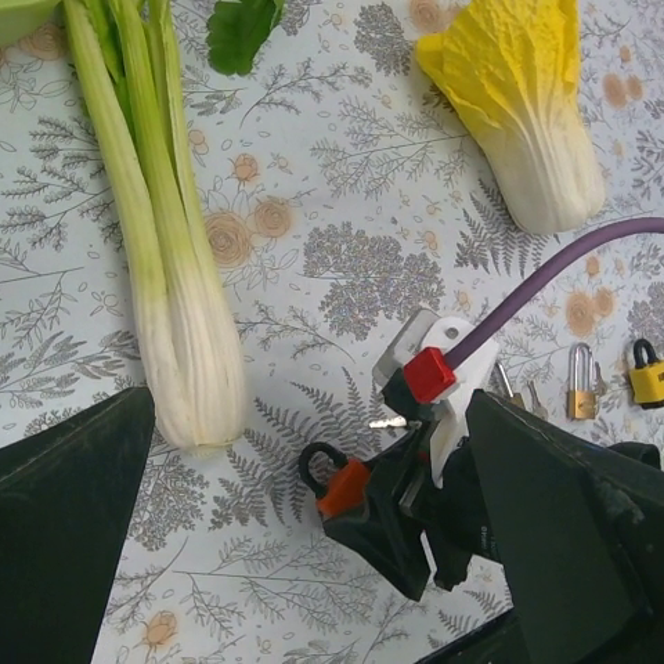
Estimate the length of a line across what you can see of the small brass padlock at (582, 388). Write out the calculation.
True span ~ 7.5 cm
Opposite edges: (582, 343), (582, 419)
Span in pixels = 419 - 343 = 76 px
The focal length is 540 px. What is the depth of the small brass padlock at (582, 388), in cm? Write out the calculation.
Depth = focal length * true span / span in pixels = 540 * 7.5 / 76 = 53.3 cm
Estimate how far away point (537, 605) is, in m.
0.105
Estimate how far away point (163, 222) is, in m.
0.318
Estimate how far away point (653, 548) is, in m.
0.069
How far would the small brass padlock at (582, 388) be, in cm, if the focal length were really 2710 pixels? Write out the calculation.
Depth = focal length * true span / span in pixels = 2710 * 7.5 / 76 = 267.4 cm
